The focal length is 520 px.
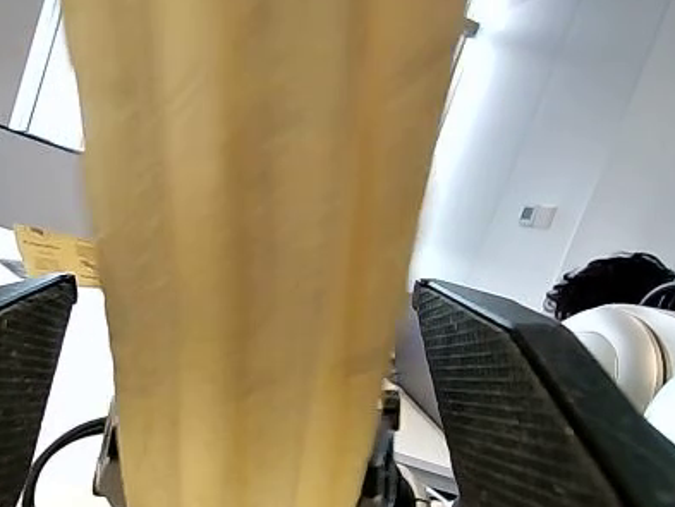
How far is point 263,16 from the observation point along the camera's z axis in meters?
0.066

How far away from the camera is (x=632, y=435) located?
67 mm

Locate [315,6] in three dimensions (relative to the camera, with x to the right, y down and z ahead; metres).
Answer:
(-0.003, -0.031, 0.066)

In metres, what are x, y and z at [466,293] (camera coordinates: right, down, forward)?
(0.023, 0.007, 0.101)

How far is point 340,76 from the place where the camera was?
6.9 centimetres

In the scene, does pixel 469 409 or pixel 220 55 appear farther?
pixel 469 409

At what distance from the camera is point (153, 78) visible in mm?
67

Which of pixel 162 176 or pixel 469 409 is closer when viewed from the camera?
pixel 162 176

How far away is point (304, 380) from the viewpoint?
84 millimetres

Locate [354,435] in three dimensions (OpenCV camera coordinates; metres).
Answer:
(0.003, 0.032, 0.093)

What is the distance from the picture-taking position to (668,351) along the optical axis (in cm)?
31.4

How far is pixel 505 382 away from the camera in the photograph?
3.15 inches

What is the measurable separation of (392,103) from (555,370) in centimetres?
4.1

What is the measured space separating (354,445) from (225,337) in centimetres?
3.3

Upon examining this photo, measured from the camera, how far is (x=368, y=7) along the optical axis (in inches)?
2.68

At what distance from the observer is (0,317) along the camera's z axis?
0.248 ft

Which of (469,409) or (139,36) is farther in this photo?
(469,409)
